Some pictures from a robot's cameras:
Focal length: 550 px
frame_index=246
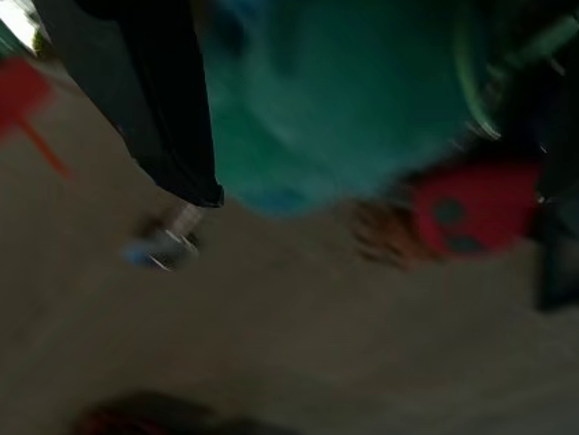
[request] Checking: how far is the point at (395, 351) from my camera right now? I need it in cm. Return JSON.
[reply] {"result_cm": 34}
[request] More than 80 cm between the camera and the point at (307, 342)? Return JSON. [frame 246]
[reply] {"result": false}
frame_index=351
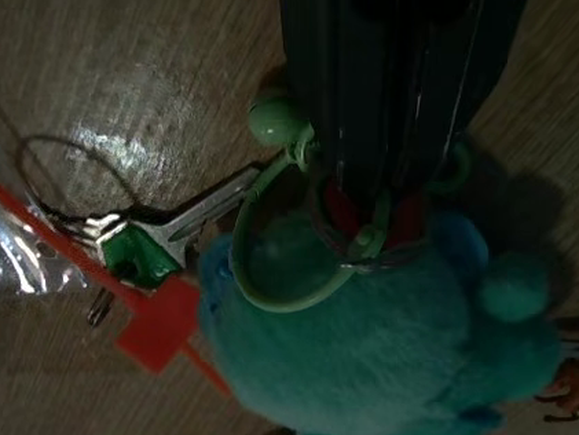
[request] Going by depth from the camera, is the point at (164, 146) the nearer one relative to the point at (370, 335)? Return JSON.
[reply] {"result": false}
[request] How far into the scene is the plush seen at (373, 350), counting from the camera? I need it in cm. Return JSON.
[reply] {"result_cm": 12}
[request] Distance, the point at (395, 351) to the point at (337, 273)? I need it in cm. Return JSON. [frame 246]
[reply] {"result_cm": 10}
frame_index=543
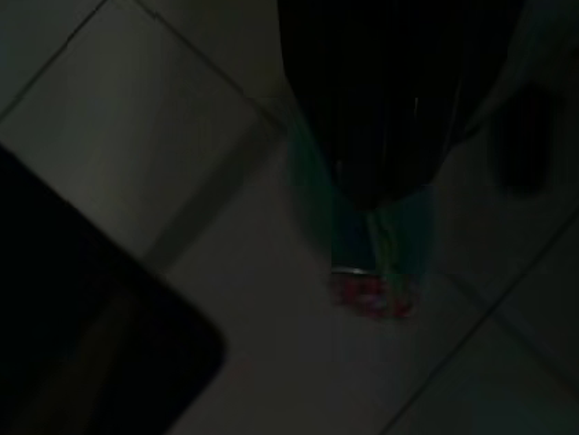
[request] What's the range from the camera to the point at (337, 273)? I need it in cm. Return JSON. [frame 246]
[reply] {"result_cm": 28}
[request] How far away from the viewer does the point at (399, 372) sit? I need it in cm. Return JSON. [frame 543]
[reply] {"result_cm": 66}
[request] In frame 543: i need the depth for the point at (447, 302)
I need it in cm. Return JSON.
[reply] {"result_cm": 65}
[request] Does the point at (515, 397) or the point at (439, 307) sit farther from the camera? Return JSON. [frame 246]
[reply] {"result": "point at (515, 397)"}
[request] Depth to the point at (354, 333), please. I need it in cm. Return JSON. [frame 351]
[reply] {"result_cm": 12}
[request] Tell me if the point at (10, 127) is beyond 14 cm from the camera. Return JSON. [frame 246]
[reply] {"result": true}
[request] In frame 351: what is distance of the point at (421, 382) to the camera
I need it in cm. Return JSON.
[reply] {"result_cm": 13}
